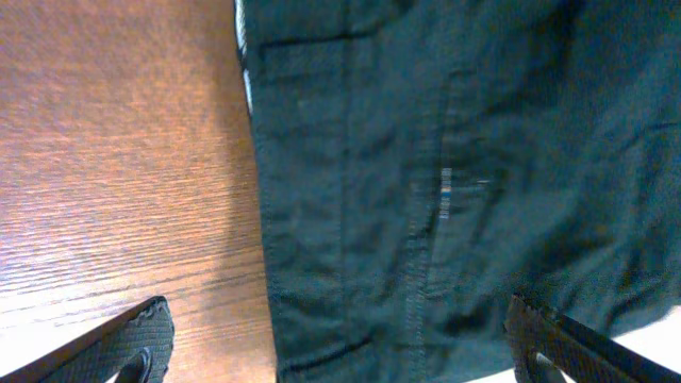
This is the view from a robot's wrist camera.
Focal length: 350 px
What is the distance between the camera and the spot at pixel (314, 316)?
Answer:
About 7.9 inches.
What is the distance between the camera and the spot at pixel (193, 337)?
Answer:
About 7.2 inches.
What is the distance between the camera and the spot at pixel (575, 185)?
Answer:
About 9.3 inches.
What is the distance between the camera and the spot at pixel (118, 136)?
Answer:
About 6.0 inches.
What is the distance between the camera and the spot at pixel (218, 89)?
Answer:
About 6.3 inches.
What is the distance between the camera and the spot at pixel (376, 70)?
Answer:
About 7.1 inches.
